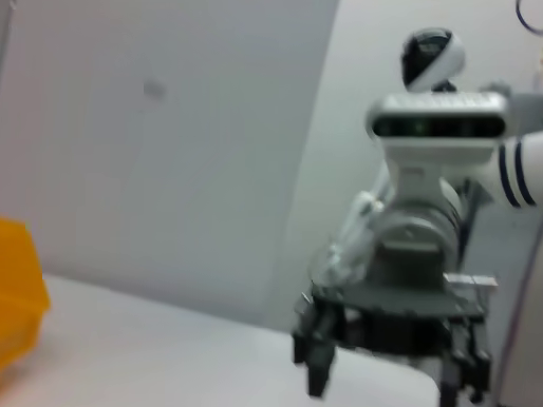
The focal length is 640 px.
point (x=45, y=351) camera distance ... 57.3 cm.
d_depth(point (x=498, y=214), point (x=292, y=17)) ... 115.4 cm.
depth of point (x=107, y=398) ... 51.2 cm.
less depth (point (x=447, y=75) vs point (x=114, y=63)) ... Point (x=114, y=63).
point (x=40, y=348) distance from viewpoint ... 57.5 cm.
